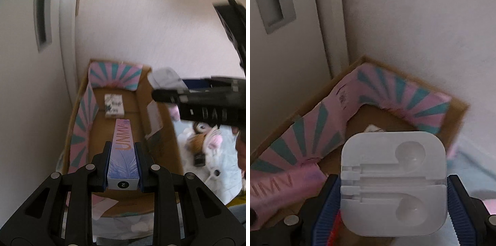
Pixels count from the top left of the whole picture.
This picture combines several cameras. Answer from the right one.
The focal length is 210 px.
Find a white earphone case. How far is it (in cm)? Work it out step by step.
Pixel: (394, 185)
Endpoints: (341, 185), (446, 183)
Span in pixels = √((446 - 341)² + (185 - 183)²) = 105 px
Real span ≈ 5.2 cm
Distance from the camera = focal length · real span / span in pixels = 210 · 5.2 / 105 = 10.4 cm
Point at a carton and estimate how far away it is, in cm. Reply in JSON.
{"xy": [263, 193], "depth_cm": 13.7}
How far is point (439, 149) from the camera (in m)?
0.100
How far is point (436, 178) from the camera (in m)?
0.097
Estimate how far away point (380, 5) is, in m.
0.246
